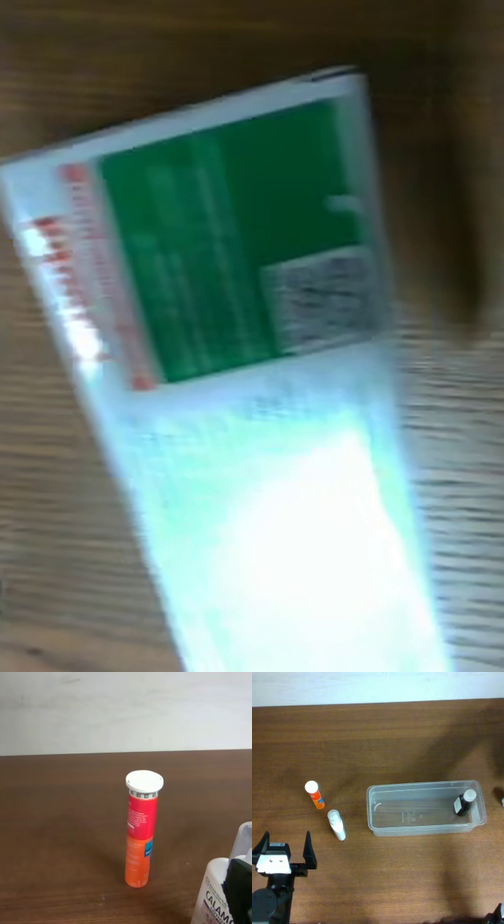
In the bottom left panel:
What's the remaining forward stroke to the container seen at (141, 829) (cm)? Round it. ~13 centimeters
Which way, and how far, should the hand shift sideways to be centered on the container seen at (141, 829) (cm)? Round it. 4 centimeters to the right
